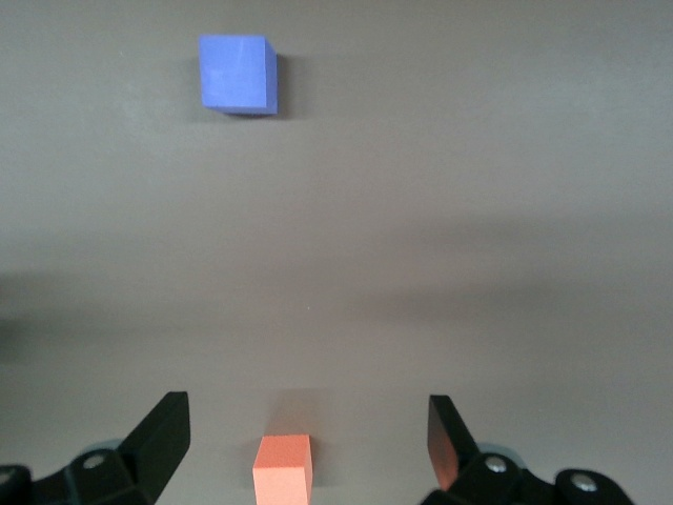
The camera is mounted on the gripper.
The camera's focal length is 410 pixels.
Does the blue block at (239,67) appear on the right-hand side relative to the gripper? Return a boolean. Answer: false
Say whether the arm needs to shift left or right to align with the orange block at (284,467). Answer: left
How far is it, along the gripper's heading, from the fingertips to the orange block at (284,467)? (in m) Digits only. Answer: 0.282
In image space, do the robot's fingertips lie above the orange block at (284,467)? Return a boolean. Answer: true
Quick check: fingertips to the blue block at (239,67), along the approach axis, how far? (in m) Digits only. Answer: 0.226
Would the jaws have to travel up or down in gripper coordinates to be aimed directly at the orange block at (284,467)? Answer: down
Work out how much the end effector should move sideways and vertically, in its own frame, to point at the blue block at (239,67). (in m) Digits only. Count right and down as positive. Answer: -0.077, -0.203
